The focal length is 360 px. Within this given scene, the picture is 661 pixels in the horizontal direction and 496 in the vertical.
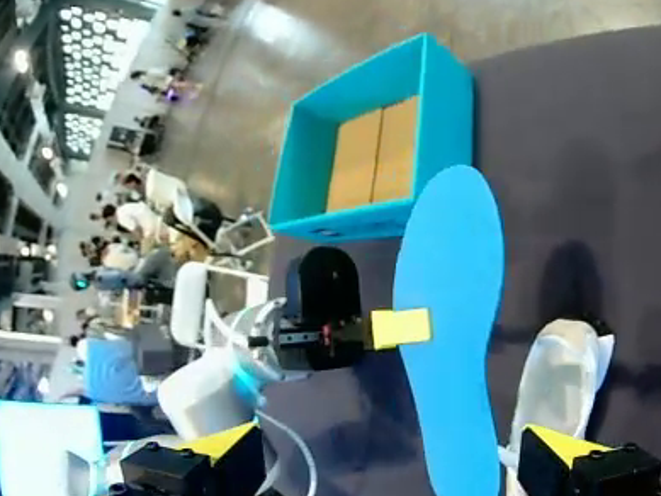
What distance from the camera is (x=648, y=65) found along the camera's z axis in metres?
0.31

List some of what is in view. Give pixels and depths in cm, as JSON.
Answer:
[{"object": "insole", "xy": [451, 326], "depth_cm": 21.9}]

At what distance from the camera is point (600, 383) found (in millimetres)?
314

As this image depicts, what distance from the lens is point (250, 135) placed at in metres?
3.50

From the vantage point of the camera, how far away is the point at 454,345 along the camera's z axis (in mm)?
216

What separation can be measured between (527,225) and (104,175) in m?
7.47

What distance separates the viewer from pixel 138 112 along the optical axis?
6123 millimetres

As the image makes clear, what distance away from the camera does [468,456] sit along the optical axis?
0.671 feet

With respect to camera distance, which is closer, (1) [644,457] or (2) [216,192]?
(1) [644,457]

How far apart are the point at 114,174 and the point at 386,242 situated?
7.17 meters

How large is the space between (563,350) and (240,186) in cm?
336.0

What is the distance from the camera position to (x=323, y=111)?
77.5 centimetres

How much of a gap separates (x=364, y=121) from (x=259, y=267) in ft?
6.80

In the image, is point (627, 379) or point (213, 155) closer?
point (627, 379)

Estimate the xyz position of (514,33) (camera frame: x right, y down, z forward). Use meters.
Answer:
(0.825, -1.108, 1.368)

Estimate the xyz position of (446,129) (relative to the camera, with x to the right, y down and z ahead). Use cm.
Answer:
(16.2, -17.8, 48.8)

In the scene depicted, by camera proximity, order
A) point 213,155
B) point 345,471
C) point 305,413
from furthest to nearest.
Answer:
point 213,155 > point 305,413 > point 345,471

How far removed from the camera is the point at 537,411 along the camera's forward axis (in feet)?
1.06
